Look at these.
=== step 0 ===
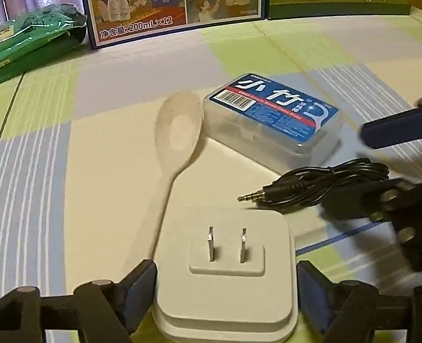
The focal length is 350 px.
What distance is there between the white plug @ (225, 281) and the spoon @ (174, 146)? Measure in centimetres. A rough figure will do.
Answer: 12
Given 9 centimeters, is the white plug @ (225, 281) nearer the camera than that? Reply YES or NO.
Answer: NO.
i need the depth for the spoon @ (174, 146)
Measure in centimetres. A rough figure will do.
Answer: 24
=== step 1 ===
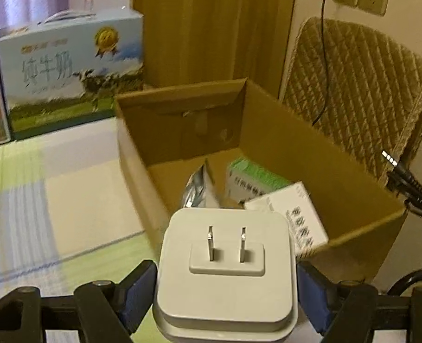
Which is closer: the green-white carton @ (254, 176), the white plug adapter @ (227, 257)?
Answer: white plug adapter
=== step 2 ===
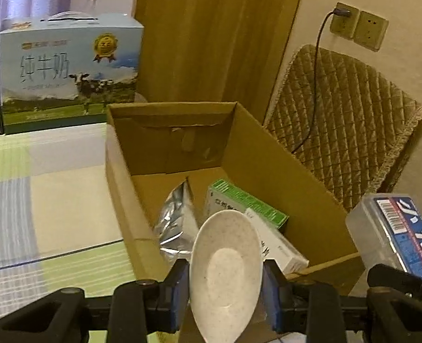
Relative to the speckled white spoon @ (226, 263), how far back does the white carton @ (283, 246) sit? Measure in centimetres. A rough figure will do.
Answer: 20
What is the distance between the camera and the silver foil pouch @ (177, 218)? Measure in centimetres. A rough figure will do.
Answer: 40
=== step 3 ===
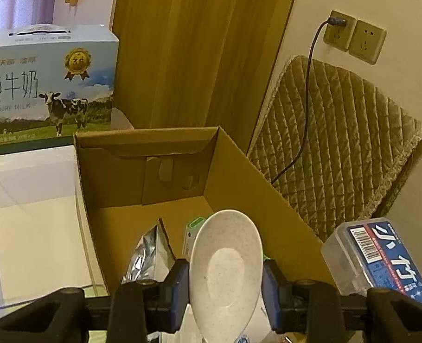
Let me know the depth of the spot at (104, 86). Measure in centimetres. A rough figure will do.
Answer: 59
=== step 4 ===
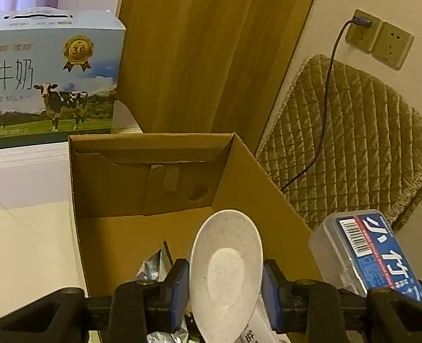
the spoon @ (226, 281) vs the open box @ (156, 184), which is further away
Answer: open box
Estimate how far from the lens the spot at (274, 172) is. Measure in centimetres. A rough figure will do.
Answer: 90
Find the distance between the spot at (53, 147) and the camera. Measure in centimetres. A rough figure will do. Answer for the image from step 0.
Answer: 25
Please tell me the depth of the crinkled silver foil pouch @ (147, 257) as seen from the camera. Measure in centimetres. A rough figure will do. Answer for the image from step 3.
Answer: 36
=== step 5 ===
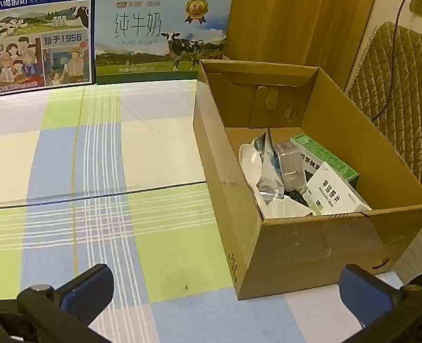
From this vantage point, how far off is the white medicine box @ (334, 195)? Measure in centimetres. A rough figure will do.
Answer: 40
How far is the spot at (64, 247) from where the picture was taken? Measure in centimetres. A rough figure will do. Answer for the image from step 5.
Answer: 39
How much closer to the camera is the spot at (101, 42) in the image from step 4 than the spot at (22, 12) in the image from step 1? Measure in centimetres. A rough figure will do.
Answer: 70
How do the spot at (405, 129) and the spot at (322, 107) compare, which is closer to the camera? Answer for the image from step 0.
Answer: spot at (405, 129)
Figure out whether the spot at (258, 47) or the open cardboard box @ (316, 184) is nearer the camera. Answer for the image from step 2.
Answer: open cardboard box @ (316, 184)
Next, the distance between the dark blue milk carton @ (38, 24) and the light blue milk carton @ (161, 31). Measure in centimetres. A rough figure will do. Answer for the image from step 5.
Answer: 25
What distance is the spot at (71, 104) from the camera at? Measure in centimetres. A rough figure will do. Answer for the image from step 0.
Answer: 29
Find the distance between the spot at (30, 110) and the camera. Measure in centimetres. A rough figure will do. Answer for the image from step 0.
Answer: 29
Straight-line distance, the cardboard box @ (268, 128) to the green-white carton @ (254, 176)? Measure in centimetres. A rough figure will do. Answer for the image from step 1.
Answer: 10
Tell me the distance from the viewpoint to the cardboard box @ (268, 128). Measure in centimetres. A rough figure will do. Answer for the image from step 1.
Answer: 51
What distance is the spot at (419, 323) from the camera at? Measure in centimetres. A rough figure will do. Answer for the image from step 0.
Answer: 7
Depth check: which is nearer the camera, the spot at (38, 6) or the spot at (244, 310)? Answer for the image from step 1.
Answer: spot at (244, 310)
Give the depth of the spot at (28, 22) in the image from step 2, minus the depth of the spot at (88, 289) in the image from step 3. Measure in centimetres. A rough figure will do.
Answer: 16
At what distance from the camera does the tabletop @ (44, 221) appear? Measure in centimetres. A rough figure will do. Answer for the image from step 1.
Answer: 44
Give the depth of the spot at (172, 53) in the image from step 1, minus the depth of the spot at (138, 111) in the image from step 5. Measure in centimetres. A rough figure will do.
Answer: 20
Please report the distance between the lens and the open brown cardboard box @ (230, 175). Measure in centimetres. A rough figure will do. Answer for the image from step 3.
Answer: 49
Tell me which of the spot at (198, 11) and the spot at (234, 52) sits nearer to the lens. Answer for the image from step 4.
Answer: spot at (198, 11)
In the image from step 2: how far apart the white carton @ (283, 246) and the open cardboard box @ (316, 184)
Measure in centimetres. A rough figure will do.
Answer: 9
